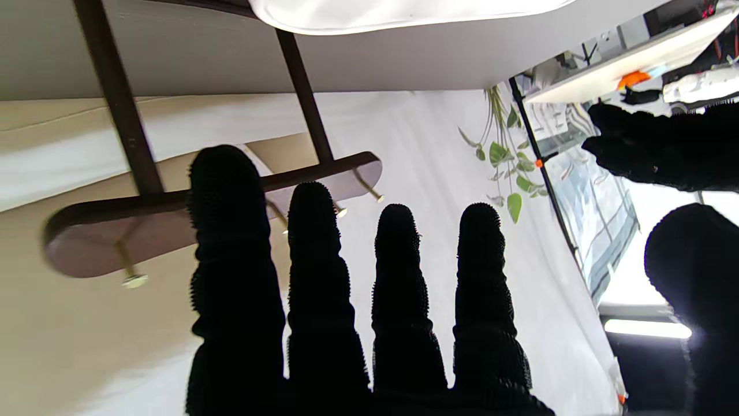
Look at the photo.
The estimated depth of the spot at pixel x=675, y=179 from the camera is 232 mm.
The spot at pixel x=256, y=53 is farther from the camera than the spot at pixel x=672, y=142 by 118 mm.
The distance from the spot at pixel x=150, y=93 to the spot at pixel x=357, y=289 is 379 mm.
The spot at pixel x=357, y=289 appears at a camera distance of 502 mm.
As far as I can tell, the spot at pixel x=54, y=171 is 311 mm from the camera.
